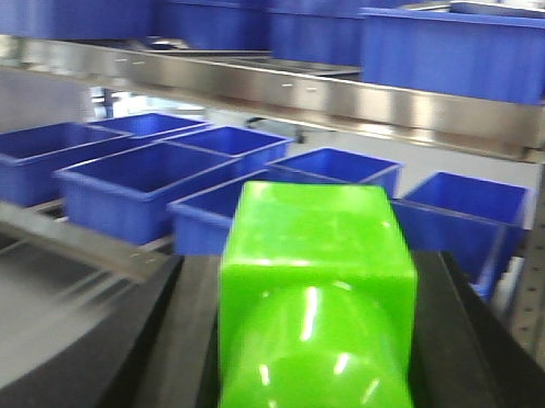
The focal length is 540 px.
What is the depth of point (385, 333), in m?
0.084
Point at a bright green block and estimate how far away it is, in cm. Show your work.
Position in the image: (315, 303)
Edge pixels: (219, 301), (415, 303)
Size in the image = √((415 - 219)² + (303 - 301)²) = 196 px
True size ≈ 3.2 cm
Distance = focal length · true size / size in the image = 540 · 3.2 / 196 = 8.8 cm
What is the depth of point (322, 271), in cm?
8.9
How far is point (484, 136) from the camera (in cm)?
98.7
